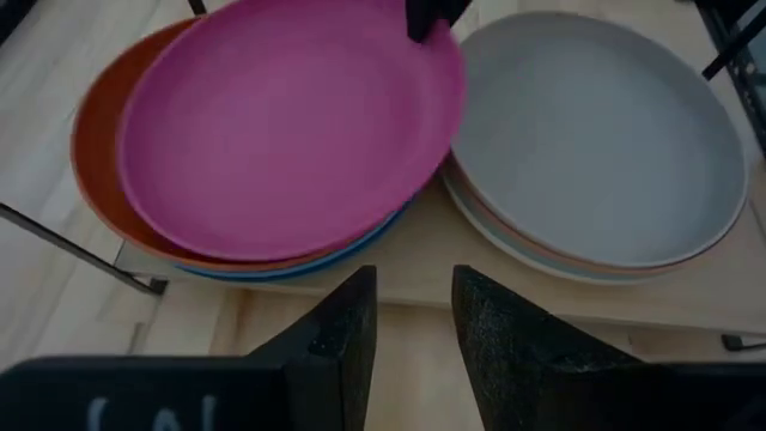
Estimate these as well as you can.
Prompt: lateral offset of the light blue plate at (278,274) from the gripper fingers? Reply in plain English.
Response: For the fingers to line up with the light blue plate at (278,274), the hand should shift 0.064 m to the left.

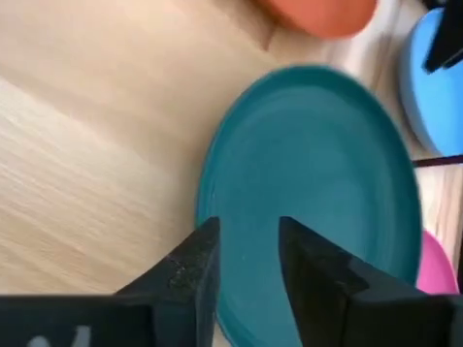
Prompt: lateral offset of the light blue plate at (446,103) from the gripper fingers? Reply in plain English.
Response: For the fingers to line up with the light blue plate at (446,103), the hand should shift 0.293 m to the right.

